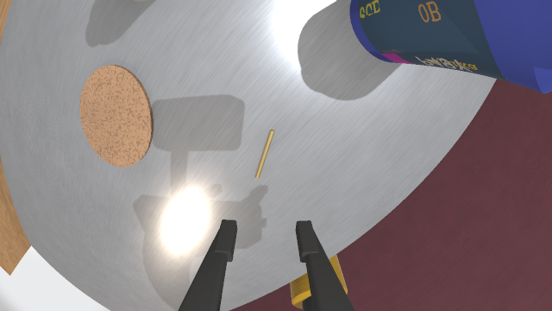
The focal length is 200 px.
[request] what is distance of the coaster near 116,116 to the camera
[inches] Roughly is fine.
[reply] Its depth is about 5 inches.
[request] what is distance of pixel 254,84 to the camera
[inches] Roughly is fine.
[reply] Its depth is about 5 inches.
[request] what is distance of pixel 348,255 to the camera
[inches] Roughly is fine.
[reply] Its depth is about 23 inches.
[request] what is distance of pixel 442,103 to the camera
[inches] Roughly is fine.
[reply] Its depth is about 6 inches.
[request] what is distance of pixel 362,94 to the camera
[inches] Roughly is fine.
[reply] Its depth is about 6 inches.
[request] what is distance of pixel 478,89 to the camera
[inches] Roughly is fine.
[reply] Its depth is about 5 inches.
